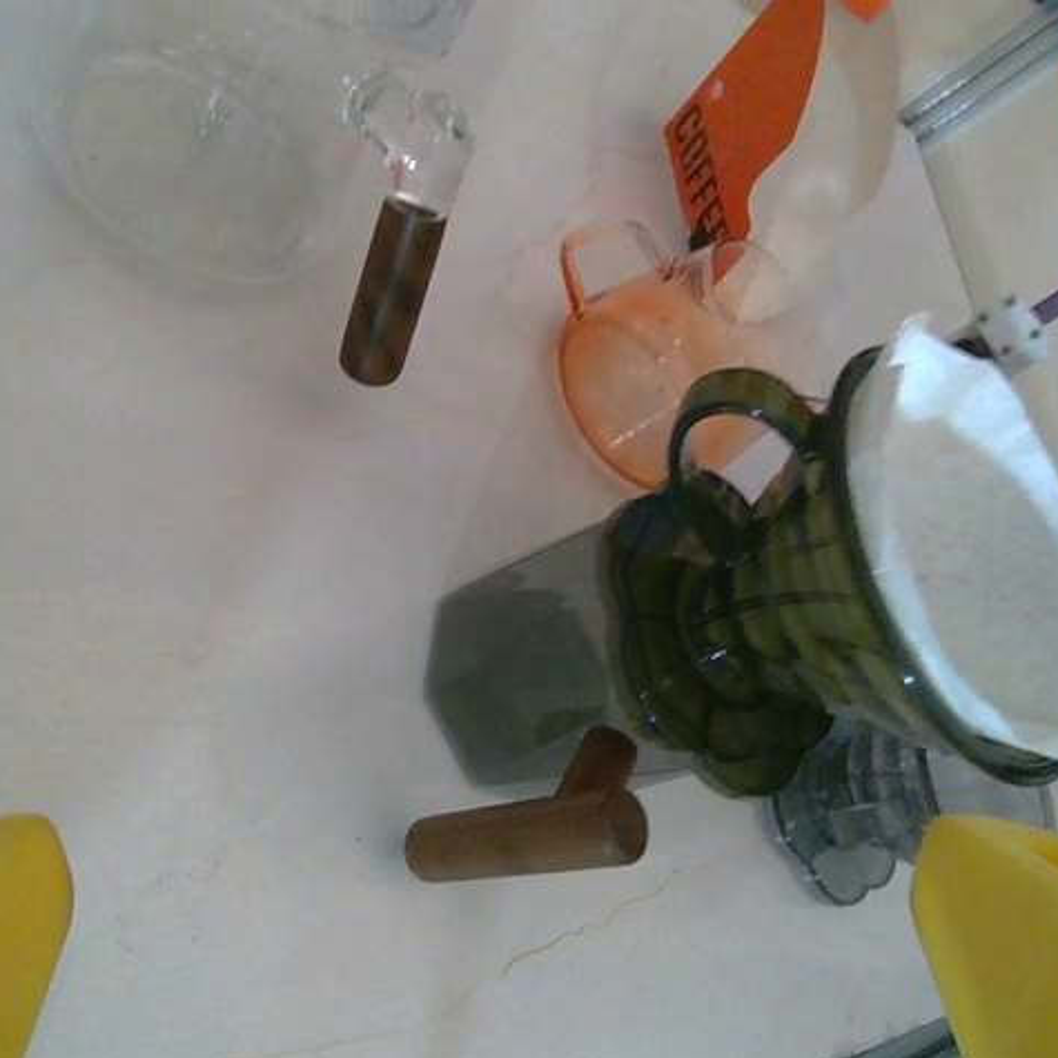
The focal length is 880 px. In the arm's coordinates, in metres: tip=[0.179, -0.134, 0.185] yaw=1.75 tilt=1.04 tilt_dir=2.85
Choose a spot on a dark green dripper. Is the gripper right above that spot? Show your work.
Dark green dripper: pixel (747, 627)
Where the gripper would land: (77, 905)
Gap right in the image ≈ 0.123 m
Gap up in the image ≈ 0.063 m
Image right, in the arm's axes = (cos(yaw), sin(yaw)) = (cos(1.75), sin(1.75)) = (-0.178, 0.984)
Image up, in the arm's axes = (-sin(yaw), cos(yaw)) = (-0.984, -0.178)
Move = gap right * image right + gap up * image up = 0.123 * (-0.178, 0.984) + 0.063 * (-0.984, -0.178) = (-0.084, 0.110) m
Target = tip + move = (0.179, -0.134) + (-0.084, 0.110) = (0.095, -0.024) m
Length of the move = sqrt((-0.084)^2 + 0.110^2) = 0.138 m
Lined up (within 0.02 m)? 0.138 >= 0.02, so no
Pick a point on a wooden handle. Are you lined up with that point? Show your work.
Wooden handle: pixel (524, 836)
Where the gripper would land: (77, 905)
Gap right in the image ≈ 0.100 m
Gap up in the image ≈ 0.017 m
Image right, in the arm's axes = (cos(yaw), sin(yaw)) = (cos(1.75), sin(1.75)) = (-0.178, 0.984)
Image up, in the arm's axes = (-sin(yaw), cos(yaw)) = (-0.984, -0.178)
Move = gap right * image right + gap up * image up = 0.100 * (-0.178, 0.984) + 0.017 * (-0.984, -0.178) = (-0.035, 0.095) m
Target = tip + move = (0.179, -0.134) + (-0.035, 0.095) = (0.144, -0.039) m
Length of the move = sqrt((-0.035)^2 + 0.095^2) = 0.101 m
Lined up (within 0.02 m)? 0.101 >= 0.02, so no
